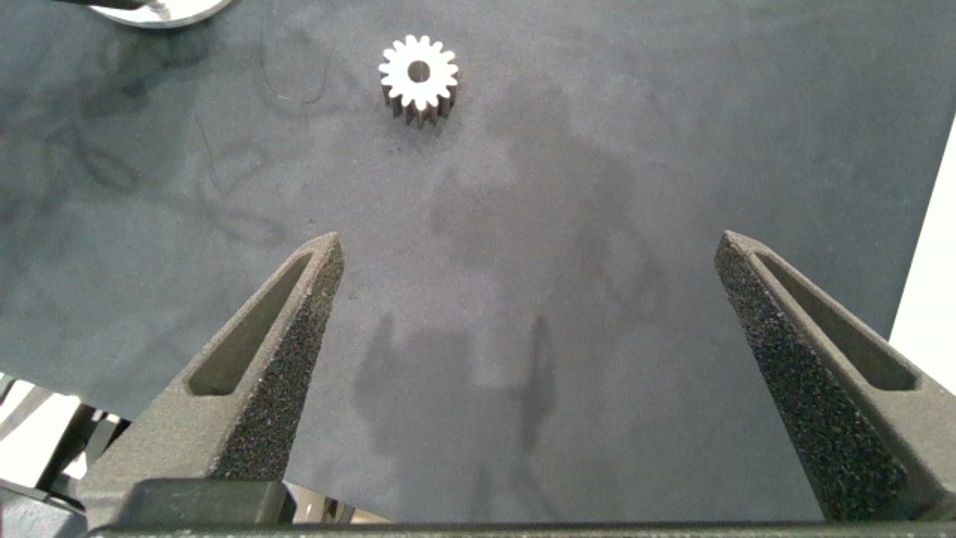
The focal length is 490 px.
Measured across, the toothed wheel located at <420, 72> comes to 0.047 m.
